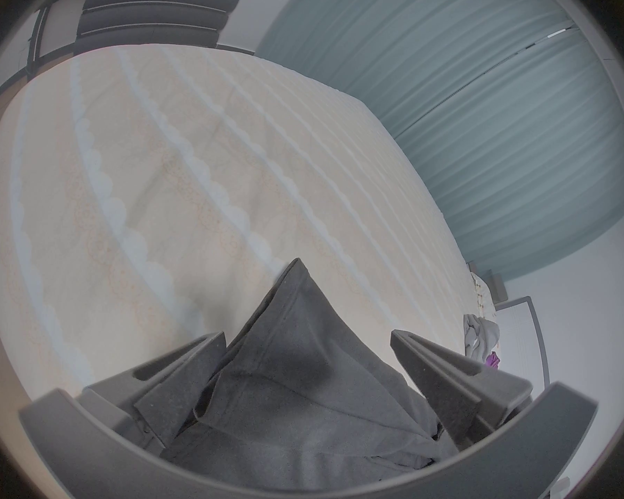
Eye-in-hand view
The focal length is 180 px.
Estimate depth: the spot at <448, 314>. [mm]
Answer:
401
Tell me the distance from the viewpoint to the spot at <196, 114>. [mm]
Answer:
149
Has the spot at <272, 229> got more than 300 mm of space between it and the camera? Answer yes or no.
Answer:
no
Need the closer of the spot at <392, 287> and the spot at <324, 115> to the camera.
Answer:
spot at <392, 287>
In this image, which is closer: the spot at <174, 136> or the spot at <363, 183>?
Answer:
spot at <174, 136>
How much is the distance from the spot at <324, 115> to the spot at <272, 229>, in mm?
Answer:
369
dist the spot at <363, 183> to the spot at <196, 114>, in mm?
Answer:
290
